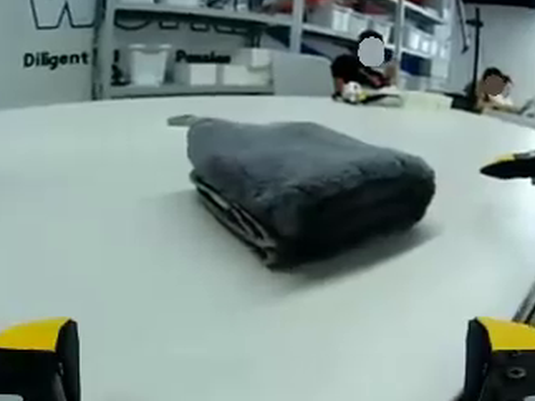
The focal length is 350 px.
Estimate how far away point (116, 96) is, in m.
2.27
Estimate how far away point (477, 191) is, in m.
0.42
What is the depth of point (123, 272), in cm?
20.4
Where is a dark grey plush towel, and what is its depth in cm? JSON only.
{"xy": [302, 191], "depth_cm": 21.3}
